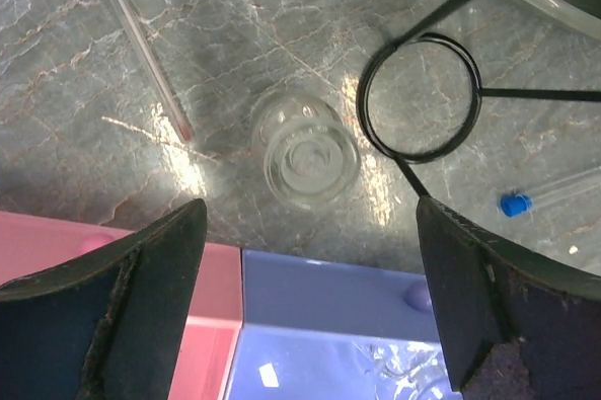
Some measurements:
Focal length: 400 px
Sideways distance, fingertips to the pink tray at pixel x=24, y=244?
Left 14.4 centimeters.
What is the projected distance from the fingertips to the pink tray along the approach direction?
1.2 centimeters.
